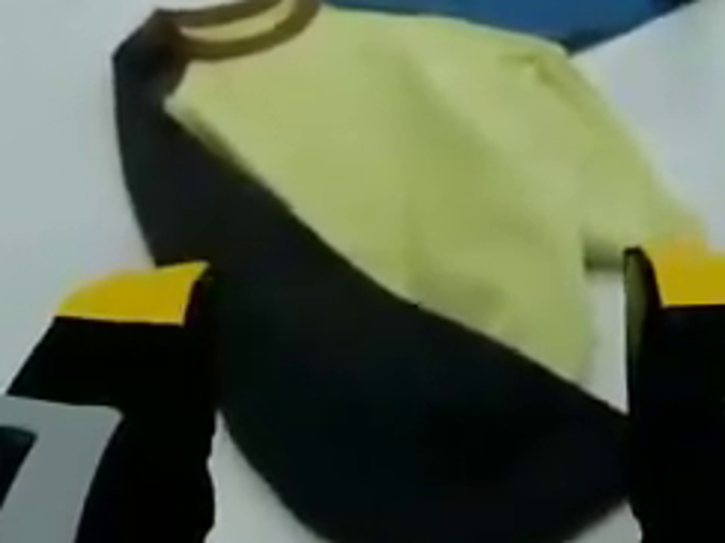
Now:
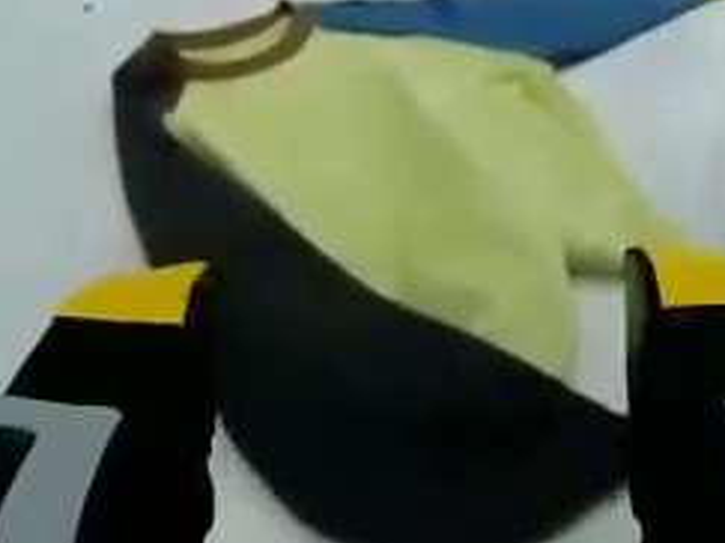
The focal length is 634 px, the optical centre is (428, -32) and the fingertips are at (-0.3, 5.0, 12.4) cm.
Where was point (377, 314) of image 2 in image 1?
[388, 312]
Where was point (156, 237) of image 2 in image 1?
[158, 225]
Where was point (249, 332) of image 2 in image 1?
[252, 328]
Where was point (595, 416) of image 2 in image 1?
[607, 418]
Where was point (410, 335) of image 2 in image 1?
[422, 334]
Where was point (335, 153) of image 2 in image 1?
[344, 138]
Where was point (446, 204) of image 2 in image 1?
[459, 193]
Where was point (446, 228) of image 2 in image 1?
[459, 219]
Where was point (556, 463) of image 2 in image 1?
[560, 464]
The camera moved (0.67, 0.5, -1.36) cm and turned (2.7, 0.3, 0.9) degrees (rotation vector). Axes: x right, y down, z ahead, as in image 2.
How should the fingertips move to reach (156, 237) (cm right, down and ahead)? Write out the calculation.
Same point in image 1: (158, 225)
Lens distortion: too large to triangulate
Depth ~ 27.5 cm
Right of the camera ~ -13.6 cm
Down from the camera ~ 13.4 cm
Offset = (right, down, depth) - fingertips = (-13.6, 13.4, 27.5) - (-0.3, 5.0, 12.4) = (-13.3, 8.4, 15.1) cm
Between the fingers? no
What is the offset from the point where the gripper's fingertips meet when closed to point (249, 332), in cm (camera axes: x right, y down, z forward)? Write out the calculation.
Same point in image 1: (252, 328)
Lens distortion: noticeable, but triangulation still works here
With the camera's turn undone = (252, 328) rotated by (-2.7, -0.3, -0.9) degrees = (249, 372)
Parallax in y = 372 - 332 = 40 px
Pixels from centre = 372 - (-32) = 404 px
Depth = (focal length * move down - pixels from centre * move ahead) / parallax = (634 * 0.5 - 404 * (-1.36)) / 40 = (317 - (-549.44)) / 40 = 866.44 / 40 = 21.7 cm
Right of the camera ~ -7.2 cm
Down from the camera ~ 14.7 cm
Offset = (right, down, depth) - fingertips = (-7.2, 14.7, 21.7) - (-0.3, 5.0, 12.4) = (-6.9, 9.7, 9.3) cm
Between the fingers? no
